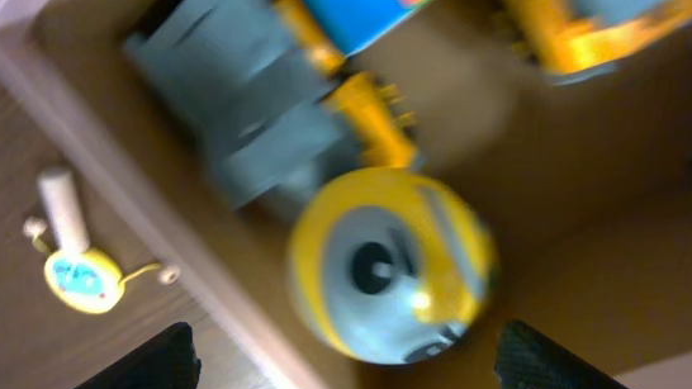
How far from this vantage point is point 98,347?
0.306 m

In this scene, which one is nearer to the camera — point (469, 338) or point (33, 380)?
point (469, 338)

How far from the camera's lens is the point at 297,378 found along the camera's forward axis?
0.145 meters

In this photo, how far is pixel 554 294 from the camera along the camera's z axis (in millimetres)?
165

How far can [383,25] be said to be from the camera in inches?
5.39

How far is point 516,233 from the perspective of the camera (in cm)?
20.4

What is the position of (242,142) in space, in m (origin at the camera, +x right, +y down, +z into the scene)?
(-0.033, -0.017, 0.133)

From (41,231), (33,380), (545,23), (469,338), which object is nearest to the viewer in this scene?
(545,23)

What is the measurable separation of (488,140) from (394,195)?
0.264ft

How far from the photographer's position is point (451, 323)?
132 millimetres

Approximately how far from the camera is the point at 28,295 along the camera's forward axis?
299 millimetres

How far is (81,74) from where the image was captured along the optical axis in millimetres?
134

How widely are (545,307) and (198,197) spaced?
14.0 centimetres

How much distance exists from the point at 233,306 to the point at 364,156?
0.228 ft

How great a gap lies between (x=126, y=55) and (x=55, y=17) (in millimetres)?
32

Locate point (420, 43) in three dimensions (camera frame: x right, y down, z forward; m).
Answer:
(0.033, -0.066, 0.180)

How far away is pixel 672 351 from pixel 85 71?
20.0 cm

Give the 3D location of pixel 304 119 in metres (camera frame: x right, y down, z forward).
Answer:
(-0.013, -0.023, 0.127)

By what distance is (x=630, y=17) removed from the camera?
4.36 inches

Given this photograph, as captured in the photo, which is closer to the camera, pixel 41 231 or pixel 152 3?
pixel 152 3

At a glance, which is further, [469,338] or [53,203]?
[53,203]

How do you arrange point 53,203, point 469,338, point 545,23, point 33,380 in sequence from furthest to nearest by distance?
point 33,380 > point 53,203 > point 469,338 > point 545,23

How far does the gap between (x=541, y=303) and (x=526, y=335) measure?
95mm
